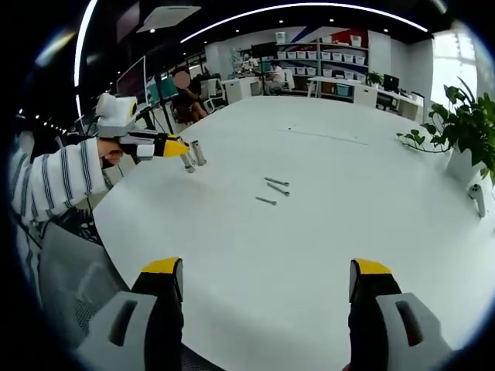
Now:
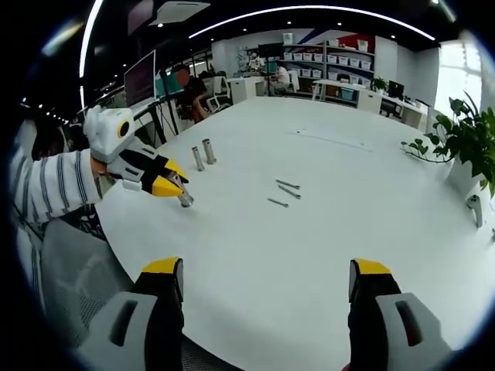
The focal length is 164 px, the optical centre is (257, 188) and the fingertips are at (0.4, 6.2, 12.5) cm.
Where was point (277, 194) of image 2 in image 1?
[266, 191]
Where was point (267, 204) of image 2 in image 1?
[258, 203]
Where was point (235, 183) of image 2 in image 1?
[225, 183]
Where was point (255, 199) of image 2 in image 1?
[247, 198]
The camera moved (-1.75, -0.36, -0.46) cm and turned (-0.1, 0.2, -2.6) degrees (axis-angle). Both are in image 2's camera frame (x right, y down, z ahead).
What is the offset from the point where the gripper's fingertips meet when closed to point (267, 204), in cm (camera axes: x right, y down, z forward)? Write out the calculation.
Match in image 1: (258, 203)
Lens distortion: small
Corrected for the turn = (258, 203) rotated by (0.1, -0.2, 2.6) degrees = (257, 203)
Parallax in x = 257 - 267 = -10 px
Pixels from centre = 257 - 257 = 0 px
Depth = (focal length * move right - pixels from centre * move ahead) / parallax = (164 * (-1.75) - 0 * (-0.46)) / (-10) = (-287 - 0) / (-10) = -287 / (-10) = 28.7 cm
Right of the camera = (x - centre x) * depth / focal length = (267 - 257) * 28.7 / 164 = 1.8 cm
Down from the camera = (y - centre y) * depth / focal length = (204 - 188) * 28.7 / 164 = 2.8 cm
Offset = (right, down, depth) - fingertips = (1.8, 2.8, 28.7) - (0.4, 6.2, 12.5) = (1.4, -3.4, 16.2) cm
Between the fingers? no
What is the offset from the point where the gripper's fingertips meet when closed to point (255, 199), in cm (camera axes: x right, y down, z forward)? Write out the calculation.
Match in image 1: (247, 198)
Lens distortion: small
Corrected for the turn = (247, 198) rotated by (0.1, -0.2, 2.6) degrees = (246, 197)
Parallax in x = 246 - 255 = -9 px, too small to triangulate
Estimated depth ≈ 30.8 cm
Right of the camera = (x - centre x) * depth / focal length = (255 - 257) * 30.8 / 164 = -0.4 cm
Down from the camera = (y - centre y) * depth / focal length = (199 - 188) * 30.8 / 164 = 2.1 cm
Offset = (right, down, depth) - fingertips = (-0.4, 2.1, 30.8) - (0.4, 6.2, 12.5) = (-0.8, -4.1, 18.3) cm
Between the fingers? no
